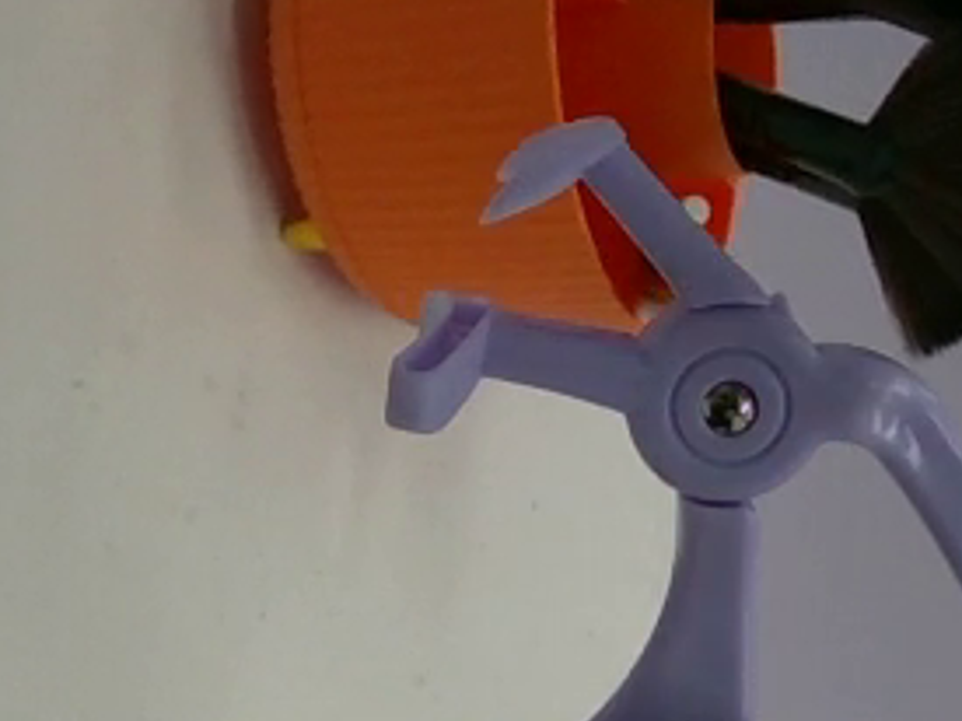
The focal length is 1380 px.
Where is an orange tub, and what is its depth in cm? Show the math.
Location: (456, 15)
Opposite edges: (278, 119), (711, 20)
Apparent size = √((711 - 278)² + (119 - 20)²) = 444 px
True size ≈ 11.1 cm
Depth = focal length × true size / apparent size = 1380 × 11.1 / 444 = 34.5 cm
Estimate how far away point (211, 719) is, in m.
0.357
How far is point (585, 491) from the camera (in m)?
0.583
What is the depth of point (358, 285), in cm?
37.9
